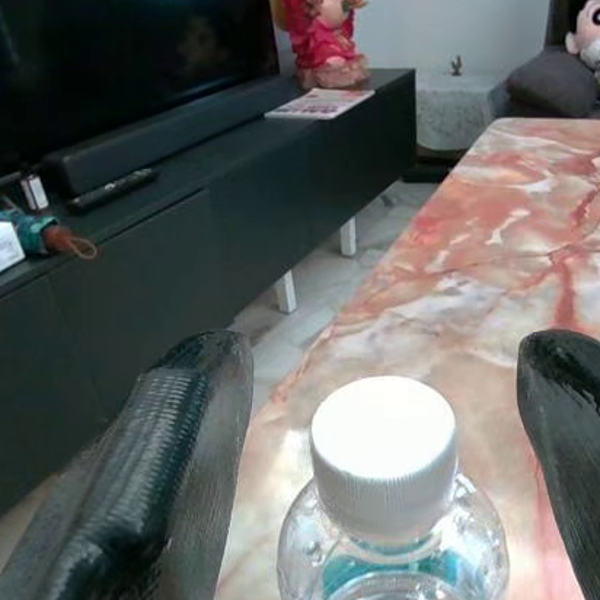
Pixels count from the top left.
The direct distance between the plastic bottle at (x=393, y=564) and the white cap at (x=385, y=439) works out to 1 in.
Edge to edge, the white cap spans 1 in.
